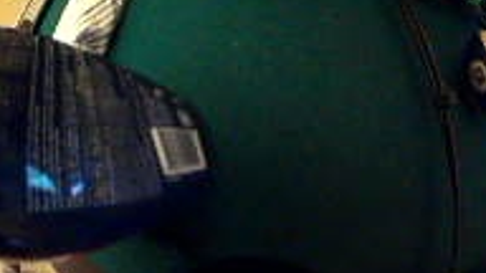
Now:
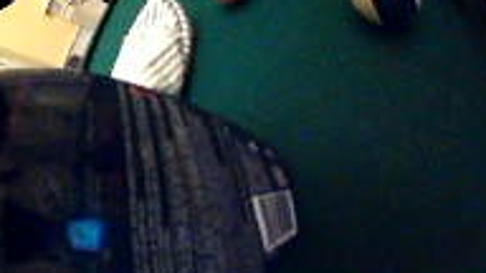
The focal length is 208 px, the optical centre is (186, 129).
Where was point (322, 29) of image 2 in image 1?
out of view
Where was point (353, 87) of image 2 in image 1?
[237, 20]
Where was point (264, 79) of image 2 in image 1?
[173, 21]
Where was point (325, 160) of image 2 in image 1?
[208, 74]
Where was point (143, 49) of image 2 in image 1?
[84, 0]
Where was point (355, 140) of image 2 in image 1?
[233, 57]
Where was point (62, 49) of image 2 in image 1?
[15, 12]
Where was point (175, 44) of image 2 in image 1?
out of view
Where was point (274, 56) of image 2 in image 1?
[184, 4]
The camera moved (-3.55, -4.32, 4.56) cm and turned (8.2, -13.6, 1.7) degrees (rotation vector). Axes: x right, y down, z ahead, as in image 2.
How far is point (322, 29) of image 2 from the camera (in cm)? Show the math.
Match in image 1: out of view, so can't triangulate
Depth ≈ 13.6 cm
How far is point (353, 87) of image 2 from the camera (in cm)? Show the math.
Match in image 1: (237, 20)
Lens distortion: too large to triangulate
Depth ≈ 11.0 cm
